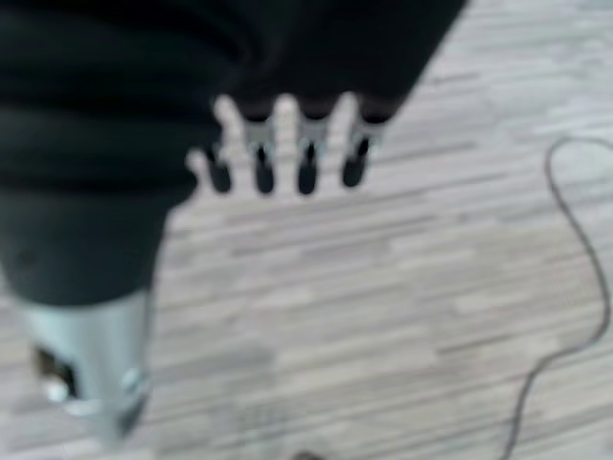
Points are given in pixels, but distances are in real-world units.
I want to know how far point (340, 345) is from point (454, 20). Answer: My estimate is 59.8 cm.
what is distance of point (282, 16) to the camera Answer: 7.3 cm, roughly.
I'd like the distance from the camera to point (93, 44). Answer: 8.7 cm from the camera.
